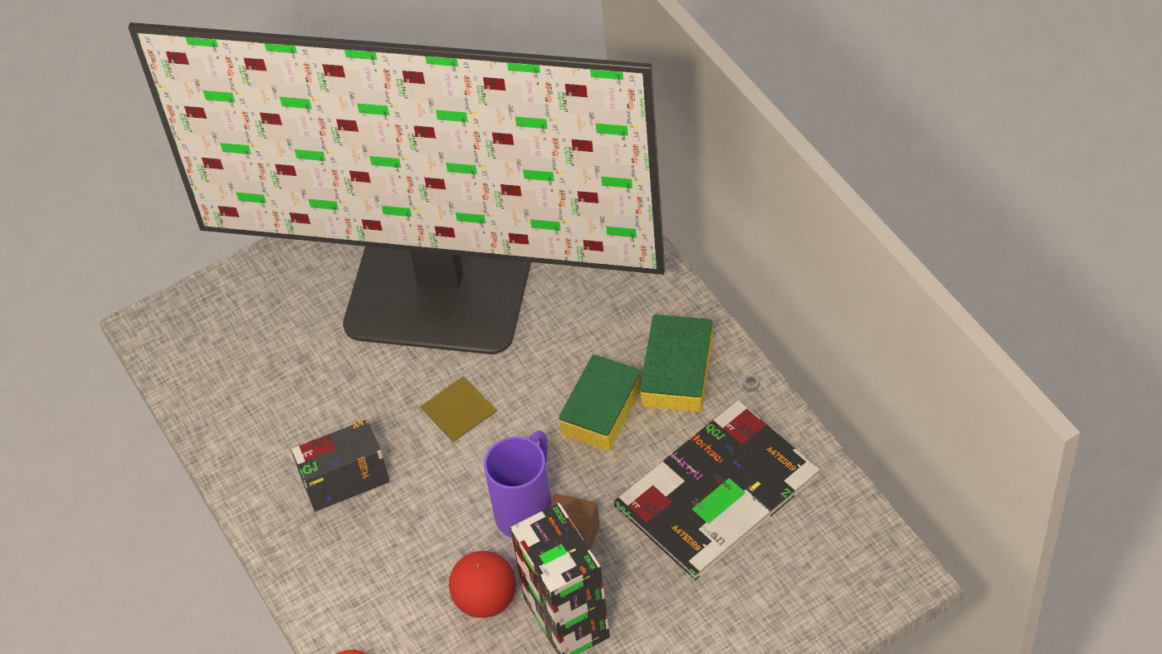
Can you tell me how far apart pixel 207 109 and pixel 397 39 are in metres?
1.75

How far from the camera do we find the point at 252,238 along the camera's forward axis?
386.7 cm

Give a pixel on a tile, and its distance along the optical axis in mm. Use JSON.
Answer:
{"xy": [458, 408], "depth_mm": 2549}

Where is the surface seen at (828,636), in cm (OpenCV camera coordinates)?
(27.9, 34.9, 233.4)

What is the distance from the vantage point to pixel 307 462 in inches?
95.91

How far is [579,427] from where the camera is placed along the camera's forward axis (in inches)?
97.83

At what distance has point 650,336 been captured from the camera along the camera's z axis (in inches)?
100.35

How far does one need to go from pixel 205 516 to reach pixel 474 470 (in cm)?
114.8

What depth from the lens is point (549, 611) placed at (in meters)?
2.26

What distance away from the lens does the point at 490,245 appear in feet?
8.35

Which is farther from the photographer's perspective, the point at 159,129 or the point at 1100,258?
the point at 159,129

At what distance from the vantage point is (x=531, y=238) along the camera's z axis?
2.52 m

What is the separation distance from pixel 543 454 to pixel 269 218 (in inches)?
19.38

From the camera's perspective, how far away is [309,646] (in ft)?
7.79

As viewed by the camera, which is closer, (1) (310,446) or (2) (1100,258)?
(1) (310,446)

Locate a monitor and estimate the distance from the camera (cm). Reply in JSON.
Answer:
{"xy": [415, 166], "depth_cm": 244.4}

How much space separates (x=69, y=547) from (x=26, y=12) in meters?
1.30

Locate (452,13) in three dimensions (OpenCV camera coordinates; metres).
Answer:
(-0.258, -0.630, 4.173)

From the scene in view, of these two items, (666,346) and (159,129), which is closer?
(666,346)
